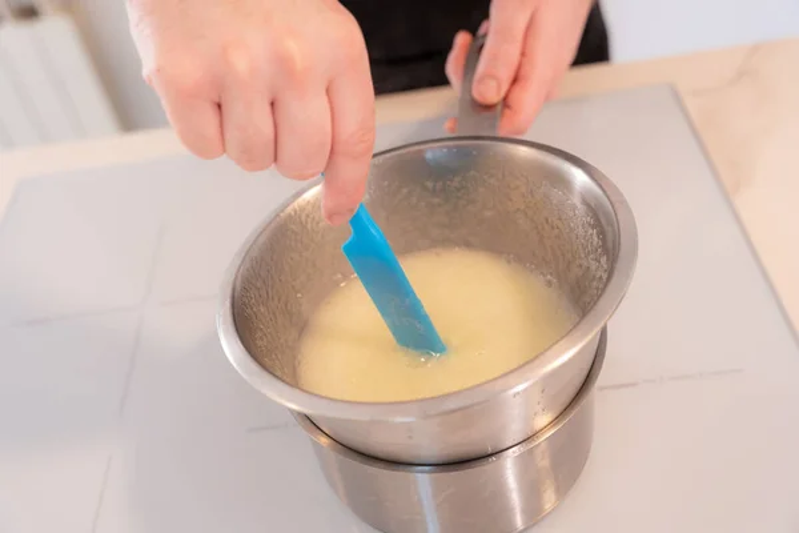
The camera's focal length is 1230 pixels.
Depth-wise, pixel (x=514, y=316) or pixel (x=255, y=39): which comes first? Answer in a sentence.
Pixel (x=255, y=39) is the nearer one.
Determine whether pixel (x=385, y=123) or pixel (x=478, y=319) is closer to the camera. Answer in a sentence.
Pixel (x=478, y=319) is closer.
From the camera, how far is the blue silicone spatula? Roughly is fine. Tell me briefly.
Roughly 54 cm from the viewpoint.
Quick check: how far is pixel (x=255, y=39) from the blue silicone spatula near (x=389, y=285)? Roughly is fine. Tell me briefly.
13 cm
